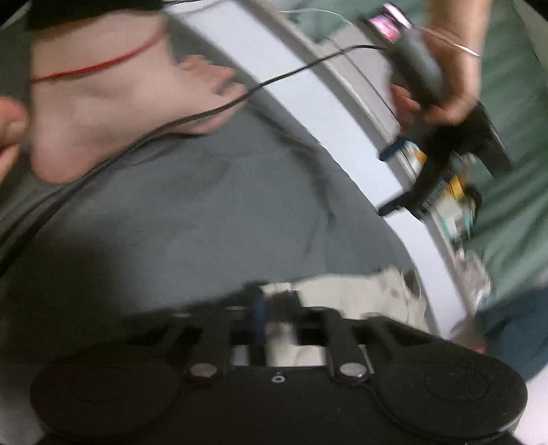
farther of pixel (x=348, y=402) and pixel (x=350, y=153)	pixel (x=350, y=153)
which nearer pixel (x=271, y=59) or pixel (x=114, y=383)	pixel (x=114, y=383)
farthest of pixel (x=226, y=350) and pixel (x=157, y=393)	pixel (x=226, y=350)
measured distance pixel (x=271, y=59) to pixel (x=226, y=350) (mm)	626
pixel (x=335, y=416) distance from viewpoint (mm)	43
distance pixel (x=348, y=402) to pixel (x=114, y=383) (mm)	54
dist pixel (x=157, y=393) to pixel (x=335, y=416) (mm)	39
